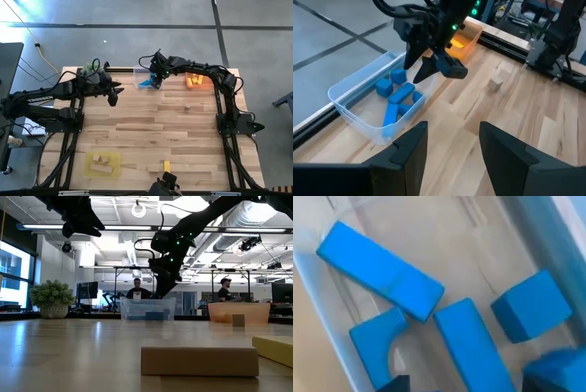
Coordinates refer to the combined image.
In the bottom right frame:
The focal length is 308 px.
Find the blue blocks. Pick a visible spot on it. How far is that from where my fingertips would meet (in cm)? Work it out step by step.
Where the fingertips would meet: pixel (470, 386), depth ≈ 10.9 cm
Blue blocks: pixel (469, 361), depth ≈ 17.8 cm
Forward = object depth − fingertip depth = 17.8 − 10.9 = 6.9 cm
Right of the fingertips ≈ 0.6 cm
Down from the fingertips ≈ -0.3 cm
Distance = √(forward² + right² + down²) = √(6.9² + 0.6² + (-0.3)²) = 6.9 cm
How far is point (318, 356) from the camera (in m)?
0.19
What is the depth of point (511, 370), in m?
0.20
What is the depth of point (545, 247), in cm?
20.4
